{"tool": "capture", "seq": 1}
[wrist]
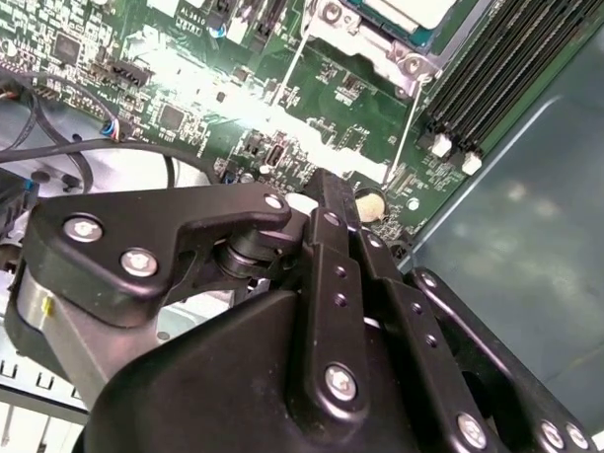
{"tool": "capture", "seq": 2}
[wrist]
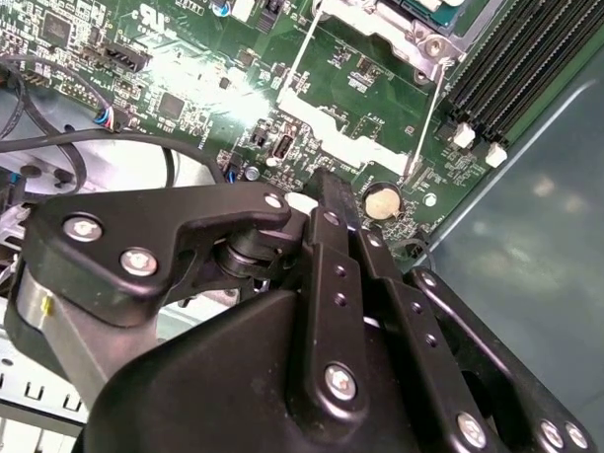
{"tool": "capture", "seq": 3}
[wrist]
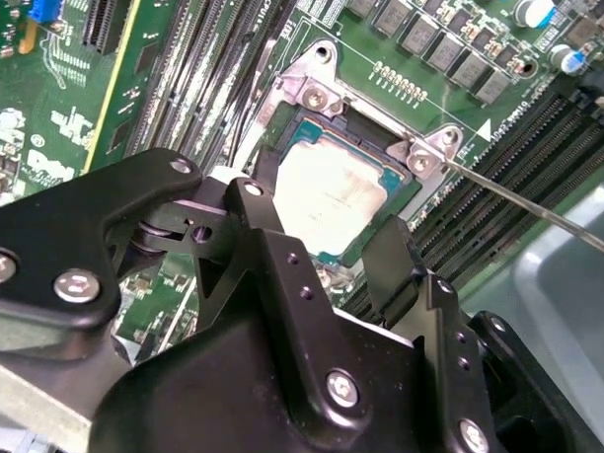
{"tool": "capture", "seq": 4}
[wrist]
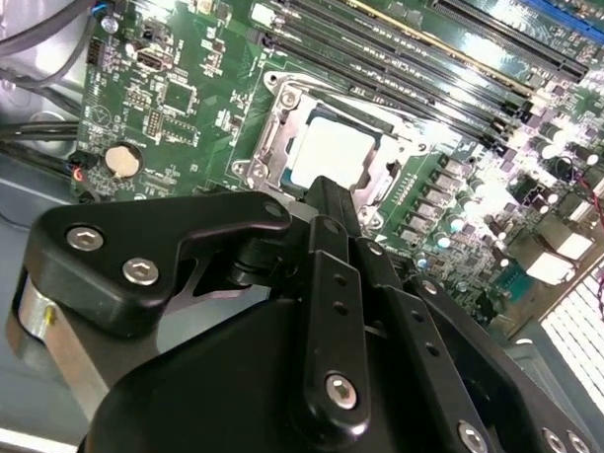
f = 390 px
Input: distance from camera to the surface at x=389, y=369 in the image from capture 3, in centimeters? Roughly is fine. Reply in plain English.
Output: Maybe 8 cm.
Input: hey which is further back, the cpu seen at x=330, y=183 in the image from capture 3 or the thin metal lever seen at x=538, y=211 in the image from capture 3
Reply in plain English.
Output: The more distant is the cpu.
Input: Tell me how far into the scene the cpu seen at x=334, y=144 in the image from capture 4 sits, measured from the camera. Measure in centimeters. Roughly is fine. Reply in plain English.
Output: Roughly 22 cm from the viewpoint.
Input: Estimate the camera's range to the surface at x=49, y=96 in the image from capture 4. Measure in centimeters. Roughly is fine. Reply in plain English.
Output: Somewhere near 23 cm.
